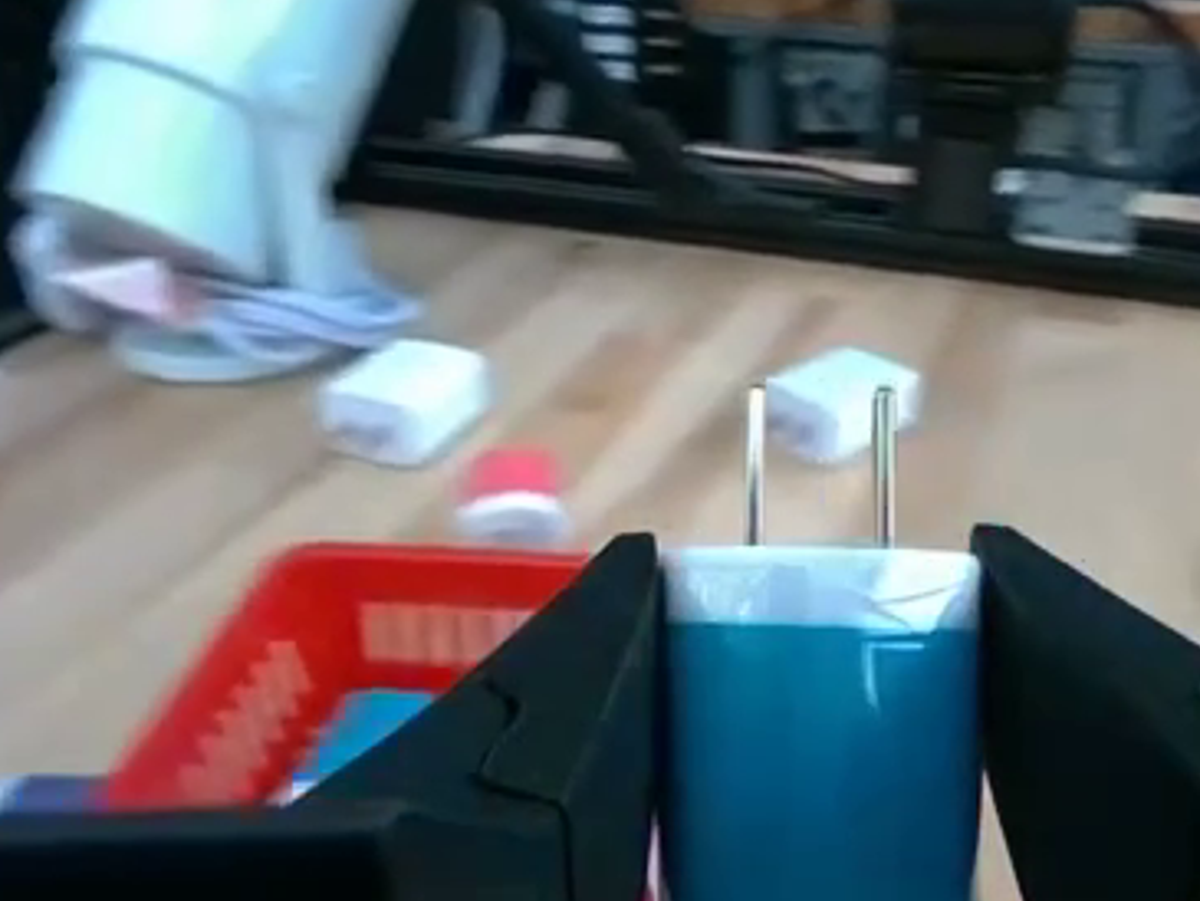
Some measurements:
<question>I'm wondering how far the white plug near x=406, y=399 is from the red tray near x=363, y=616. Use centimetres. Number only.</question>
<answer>14.3</answer>
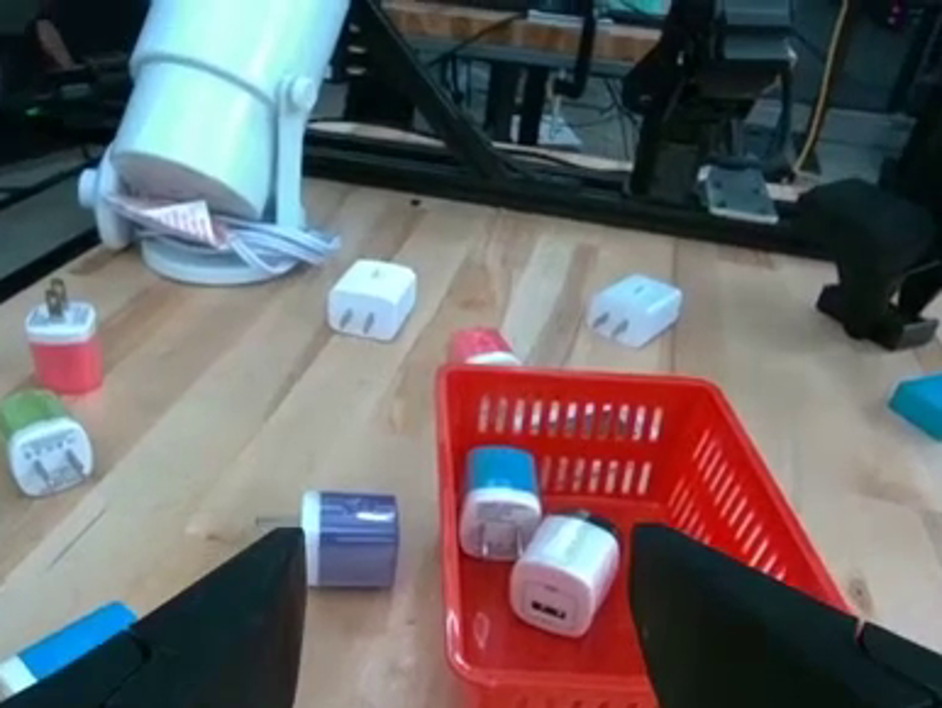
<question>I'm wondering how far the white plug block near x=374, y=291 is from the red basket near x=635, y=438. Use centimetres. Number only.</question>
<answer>17.7</answer>
